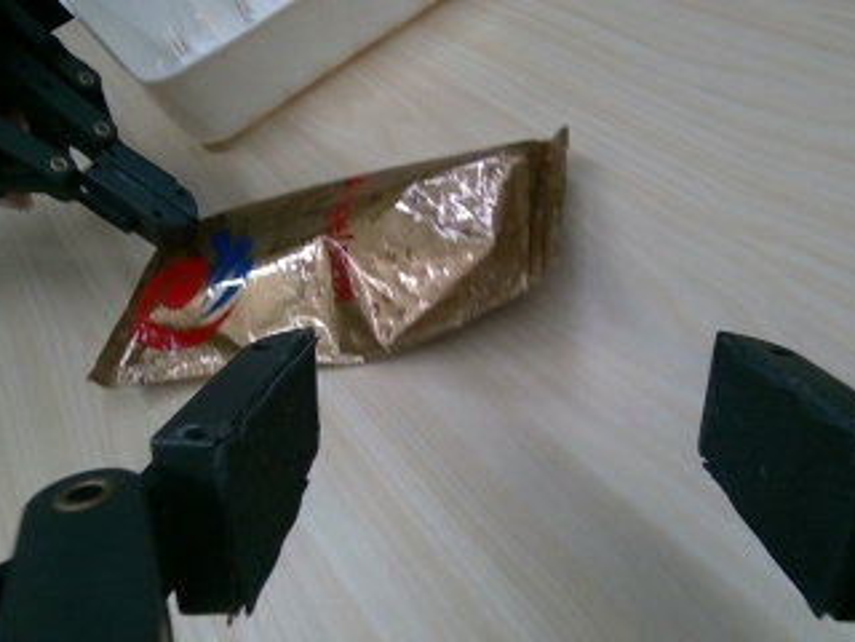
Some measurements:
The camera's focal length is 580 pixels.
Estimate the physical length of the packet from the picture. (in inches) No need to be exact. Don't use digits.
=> seven inches
